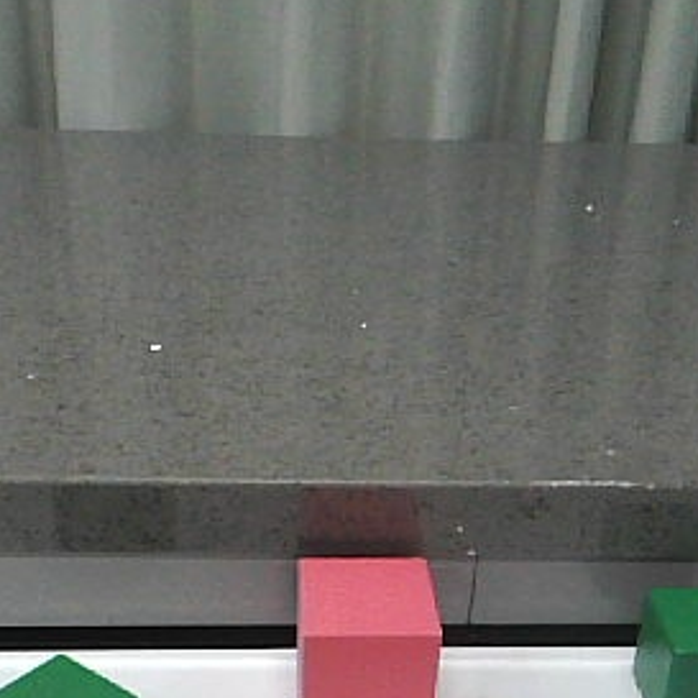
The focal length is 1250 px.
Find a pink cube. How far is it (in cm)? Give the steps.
Pixel: (366, 612)
Edges: (300, 650), (438, 650)
Size in the image = 438 - 300 = 138 px
Physical size ≈ 5.8 cm
Distance = focal length * physical size / size in the image = 1250 * 5.8 / 138 = 52.5 cm
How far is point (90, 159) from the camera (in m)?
1.018
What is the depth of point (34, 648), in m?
0.616
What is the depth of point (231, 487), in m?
0.569
